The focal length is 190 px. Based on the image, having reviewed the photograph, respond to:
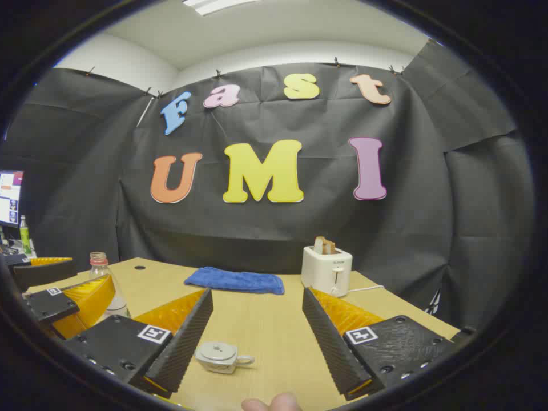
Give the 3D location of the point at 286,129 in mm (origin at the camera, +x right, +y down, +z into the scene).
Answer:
(65, -416, 805)

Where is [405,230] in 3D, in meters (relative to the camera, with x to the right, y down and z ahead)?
(0.583, 0.118, 0.642)

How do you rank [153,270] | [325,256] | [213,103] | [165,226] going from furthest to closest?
[213,103] → [165,226] → [153,270] → [325,256]

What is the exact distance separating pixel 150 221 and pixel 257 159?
0.670 m

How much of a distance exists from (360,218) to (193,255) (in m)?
0.781

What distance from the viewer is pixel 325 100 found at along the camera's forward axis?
30.78 inches

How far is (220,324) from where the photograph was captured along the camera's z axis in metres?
0.340

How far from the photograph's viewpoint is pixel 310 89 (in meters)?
0.804

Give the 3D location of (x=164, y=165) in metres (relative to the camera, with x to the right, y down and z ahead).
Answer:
(-0.612, -0.265, 0.869)

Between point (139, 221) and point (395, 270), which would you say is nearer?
point (395, 270)

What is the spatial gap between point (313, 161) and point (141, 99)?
1.423 m

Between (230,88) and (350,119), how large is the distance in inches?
29.70

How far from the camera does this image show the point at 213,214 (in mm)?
792

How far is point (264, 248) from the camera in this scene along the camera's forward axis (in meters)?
0.756

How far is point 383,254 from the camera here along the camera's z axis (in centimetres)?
67.2

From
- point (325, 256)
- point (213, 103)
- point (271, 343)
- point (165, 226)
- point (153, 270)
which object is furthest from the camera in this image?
point (213, 103)

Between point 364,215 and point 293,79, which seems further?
point 293,79

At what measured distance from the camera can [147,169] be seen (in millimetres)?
871

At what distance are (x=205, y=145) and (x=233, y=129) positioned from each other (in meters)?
0.176

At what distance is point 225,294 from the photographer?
0.530m

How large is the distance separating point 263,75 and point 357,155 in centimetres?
83.2

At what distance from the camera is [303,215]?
2.430 ft

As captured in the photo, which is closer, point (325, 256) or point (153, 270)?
point (325, 256)
